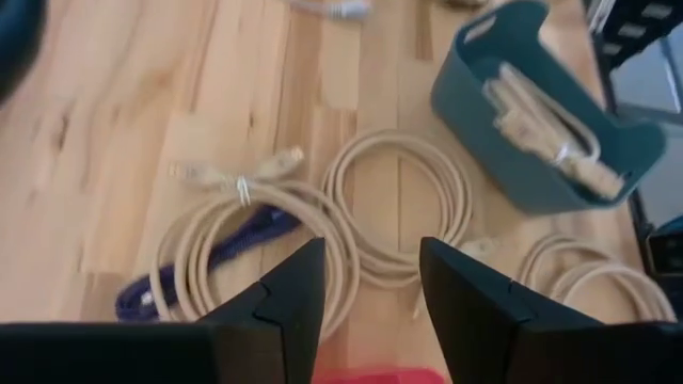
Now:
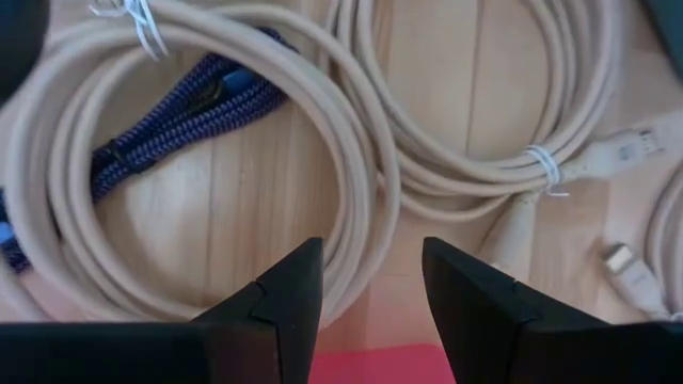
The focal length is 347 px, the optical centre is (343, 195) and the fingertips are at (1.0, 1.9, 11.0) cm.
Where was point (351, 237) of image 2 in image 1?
[335, 292]
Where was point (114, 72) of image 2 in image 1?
[226, 213]
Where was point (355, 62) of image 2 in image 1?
[335, 206]
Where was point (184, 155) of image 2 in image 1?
[248, 252]
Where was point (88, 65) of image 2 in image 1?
[215, 210]
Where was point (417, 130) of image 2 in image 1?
[369, 239]
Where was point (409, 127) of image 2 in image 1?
[364, 237]
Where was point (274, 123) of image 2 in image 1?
[294, 235]
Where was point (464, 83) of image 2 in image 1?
[394, 214]
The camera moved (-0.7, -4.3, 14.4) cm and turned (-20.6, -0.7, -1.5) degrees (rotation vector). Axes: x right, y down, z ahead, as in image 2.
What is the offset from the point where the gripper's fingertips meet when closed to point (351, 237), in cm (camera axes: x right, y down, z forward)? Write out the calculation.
Same point in image 1: (335, 292)
Lens distortion: small
With the camera's turn undone = (335, 292) rotated by (20.6, 0.7, 1.5) degrees = (339, 165)
Shift in y = 165 − 237 = -72 px
Pixels from centre = 165 − 195 = -30 px
Depth = (focal length × move down − pixels from centre × move ahead) / shift = (347 × (-4.3) − (-30) × 14.4) / (-72) = (-1492.1 − (-432)) / (-72) = -1060.1 / (-72) = 14.7 cm
Right of the camera = (x − centre x) × depth / focal length = (351 − 343) × 14.7 / 347 = 0.3 cm
Down from the camera = (y − centre y) × depth / focal length = (237 − 195) × 14.7 / 347 = 1.8 cm
Offset = (right, down, depth) − fingertips = (0.3, 1.8, 14.7) − (1.0, 1.9, 11.0) = (-0.7, -0.1, 3.7) cm
Would the fingertips close on that exact spot? no
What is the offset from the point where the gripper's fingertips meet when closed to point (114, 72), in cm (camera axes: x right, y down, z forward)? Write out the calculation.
Same point in image 1: (226, 213)
Lens distortion: small
With the camera's turn undone = (226, 213) rotated by (20.6, 0.7, 1.5) degrees = (226, 82)
Shift in x = 226 − 114 = 112 px
Pixels from centre = 226 − 343 = -117 px
Depth = (focal length × move right − pixels from centre × move ahead) / shift = (347 × (-0.7) − (-117) × 14.4) / 112 = (-242.9 − (-1684.8)) / 112 = 1441.9 / 112 = 12.9 cm
Right of the camera ≈ -8.6 cm
Down from the camera ≈ -4.7 cm
Offset = (right, down, depth) − fingertips = (-8.6, -4.7, 12.9) − (1.0, 1.9, 11.0) = (-9.6, -6.6, 1.9) cm
Would the fingertips close on that exact spot? no
